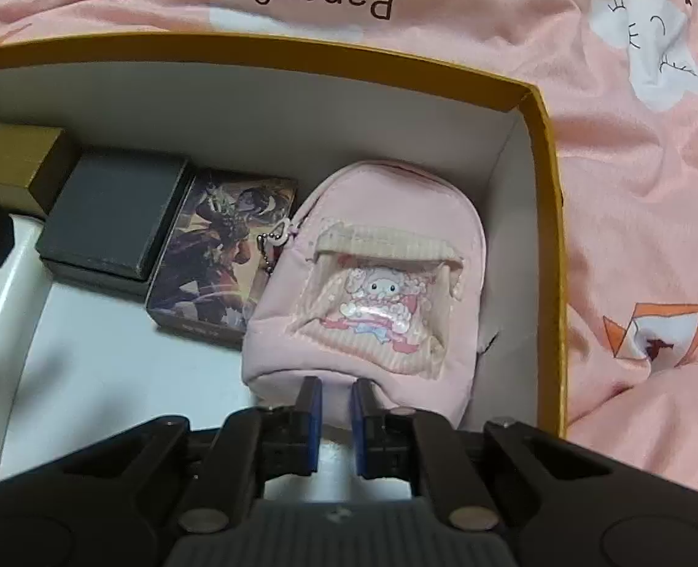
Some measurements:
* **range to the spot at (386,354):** 16.7 centimetres.
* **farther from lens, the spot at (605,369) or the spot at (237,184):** The spot at (237,184).
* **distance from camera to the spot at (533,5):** 26.4 centimetres.
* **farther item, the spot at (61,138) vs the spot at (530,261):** The spot at (61,138).
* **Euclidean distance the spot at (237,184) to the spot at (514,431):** 18.8 centimetres.
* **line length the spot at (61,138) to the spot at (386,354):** 20.6 centimetres.
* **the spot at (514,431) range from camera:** 8.8 centimetres.
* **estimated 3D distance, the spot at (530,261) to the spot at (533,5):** 23.5 centimetres.
